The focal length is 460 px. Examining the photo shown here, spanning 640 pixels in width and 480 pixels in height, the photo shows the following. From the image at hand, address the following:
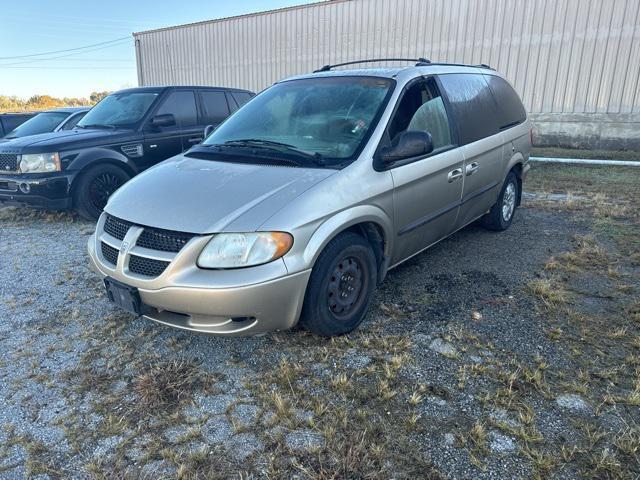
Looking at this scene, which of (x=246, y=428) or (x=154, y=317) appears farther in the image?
(x=154, y=317)

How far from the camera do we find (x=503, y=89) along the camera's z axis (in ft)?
16.7

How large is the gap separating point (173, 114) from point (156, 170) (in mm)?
3689

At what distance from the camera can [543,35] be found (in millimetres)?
11945

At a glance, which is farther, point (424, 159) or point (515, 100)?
point (515, 100)

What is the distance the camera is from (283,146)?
10.8 feet

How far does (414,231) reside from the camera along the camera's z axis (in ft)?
11.6

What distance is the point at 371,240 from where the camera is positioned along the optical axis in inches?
127

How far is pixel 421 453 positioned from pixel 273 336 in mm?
1301

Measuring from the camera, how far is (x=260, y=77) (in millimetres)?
16812

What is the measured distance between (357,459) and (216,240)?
50.7 inches

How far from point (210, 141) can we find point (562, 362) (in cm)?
296

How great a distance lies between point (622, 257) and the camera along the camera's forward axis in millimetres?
4453

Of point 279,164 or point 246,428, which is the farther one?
point 279,164

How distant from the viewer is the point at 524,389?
8.29 feet

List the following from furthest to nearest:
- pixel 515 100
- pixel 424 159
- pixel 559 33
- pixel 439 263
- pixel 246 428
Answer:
1. pixel 559 33
2. pixel 515 100
3. pixel 439 263
4. pixel 424 159
5. pixel 246 428

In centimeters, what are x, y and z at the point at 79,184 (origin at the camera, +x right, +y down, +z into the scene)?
(-303, -70, 584)

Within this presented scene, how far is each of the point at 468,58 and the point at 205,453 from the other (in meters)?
13.4

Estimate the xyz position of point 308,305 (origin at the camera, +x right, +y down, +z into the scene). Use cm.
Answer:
(-7, 39, 274)

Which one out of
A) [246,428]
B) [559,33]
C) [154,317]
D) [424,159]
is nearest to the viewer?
[246,428]

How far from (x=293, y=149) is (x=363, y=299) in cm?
114

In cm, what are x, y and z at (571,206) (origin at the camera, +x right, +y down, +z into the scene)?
(345, -46, 634)

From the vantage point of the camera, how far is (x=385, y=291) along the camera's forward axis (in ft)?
12.4
